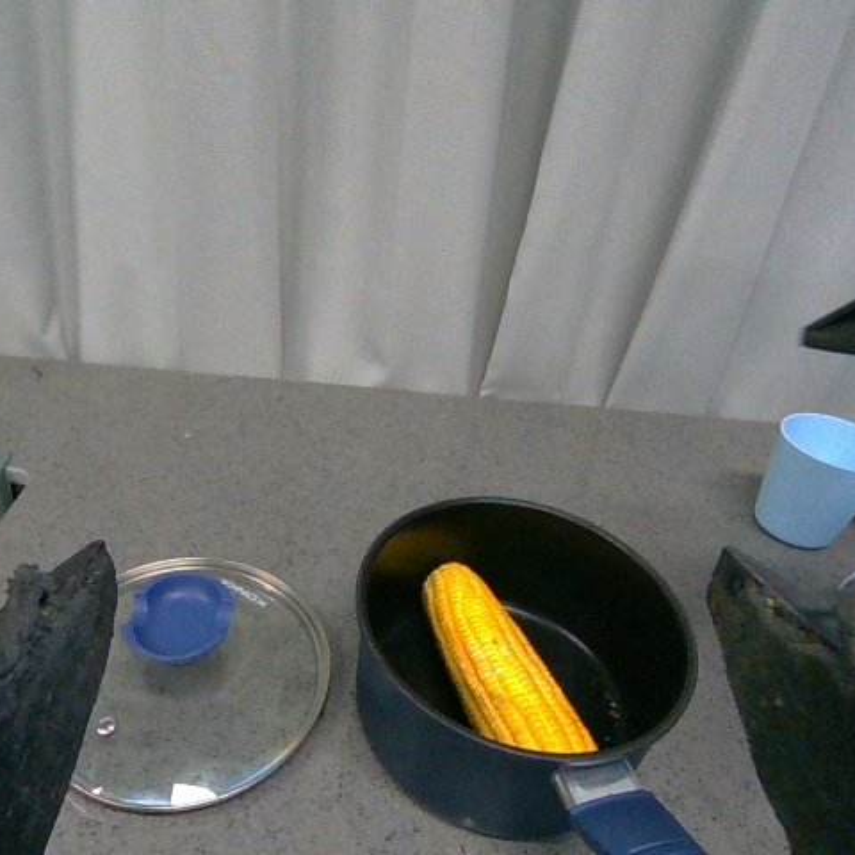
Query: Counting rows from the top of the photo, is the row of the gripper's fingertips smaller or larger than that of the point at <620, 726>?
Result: smaller
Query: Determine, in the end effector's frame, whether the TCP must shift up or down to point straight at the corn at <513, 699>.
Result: down
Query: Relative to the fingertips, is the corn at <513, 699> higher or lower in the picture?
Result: lower
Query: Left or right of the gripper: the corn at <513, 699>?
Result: right
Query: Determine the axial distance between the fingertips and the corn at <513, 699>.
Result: about 152 mm
